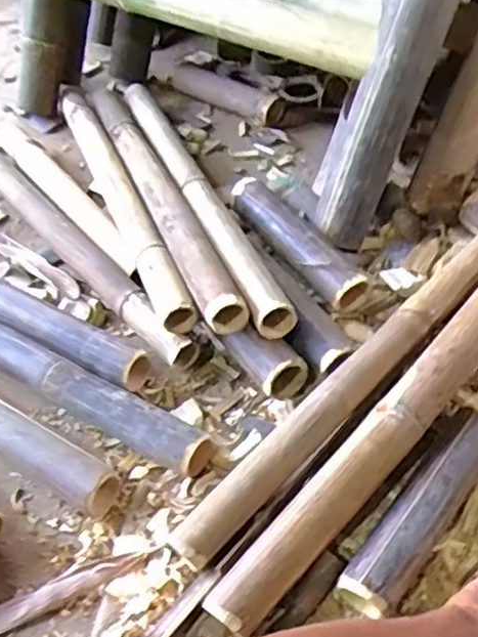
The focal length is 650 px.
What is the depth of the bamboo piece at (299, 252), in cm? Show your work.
Edge pixels: (237, 181), (358, 302)
True size ≈ 23.5 cm
Apparent size = √((358 − 237)² + (302 − 181)²) = 171 px
Depth = focal length × true size / apparent size = 650 × 23.5 / 171 = 89.3 cm
